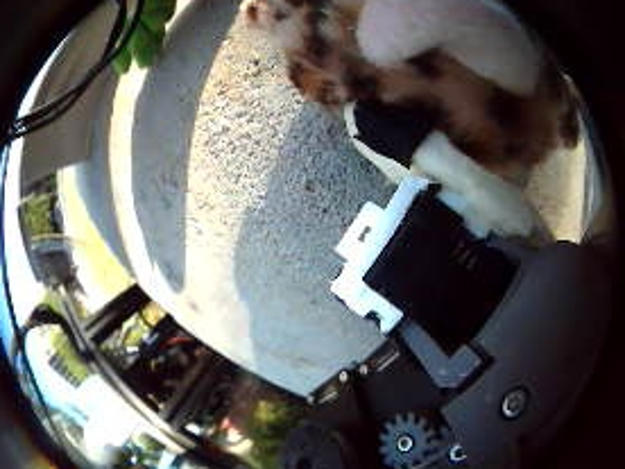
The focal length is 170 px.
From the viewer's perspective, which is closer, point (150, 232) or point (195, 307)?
point (150, 232)

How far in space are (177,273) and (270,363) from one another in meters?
0.146

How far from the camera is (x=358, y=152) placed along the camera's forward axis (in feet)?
0.230

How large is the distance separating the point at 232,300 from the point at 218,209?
0.079 m

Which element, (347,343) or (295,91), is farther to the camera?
(347,343)

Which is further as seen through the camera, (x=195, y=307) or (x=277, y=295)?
(x=195, y=307)

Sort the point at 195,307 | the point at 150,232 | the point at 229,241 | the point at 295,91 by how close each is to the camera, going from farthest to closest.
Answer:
the point at 195,307 → the point at 150,232 → the point at 229,241 → the point at 295,91

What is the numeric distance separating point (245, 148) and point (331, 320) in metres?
0.119

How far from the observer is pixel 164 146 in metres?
0.088

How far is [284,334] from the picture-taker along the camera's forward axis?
0.435ft

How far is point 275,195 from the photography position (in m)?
0.086

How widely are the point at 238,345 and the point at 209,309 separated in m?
0.060

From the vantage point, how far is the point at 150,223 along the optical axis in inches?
4.83

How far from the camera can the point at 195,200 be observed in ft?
0.325

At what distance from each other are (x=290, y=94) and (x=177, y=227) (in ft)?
0.402

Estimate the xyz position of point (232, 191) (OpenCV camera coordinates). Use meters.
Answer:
(-0.045, -0.025, 0.091)

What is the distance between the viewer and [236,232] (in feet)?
0.331

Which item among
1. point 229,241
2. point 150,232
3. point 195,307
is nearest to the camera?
point 229,241

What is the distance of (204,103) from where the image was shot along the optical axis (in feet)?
0.240

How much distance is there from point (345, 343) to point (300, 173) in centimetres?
12.4

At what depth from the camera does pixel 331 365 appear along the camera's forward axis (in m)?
0.139

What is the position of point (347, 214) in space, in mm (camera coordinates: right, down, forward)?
(17, -10, 82)

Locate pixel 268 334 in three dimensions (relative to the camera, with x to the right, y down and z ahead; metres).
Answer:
(-0.039, 0.090, 0.139)
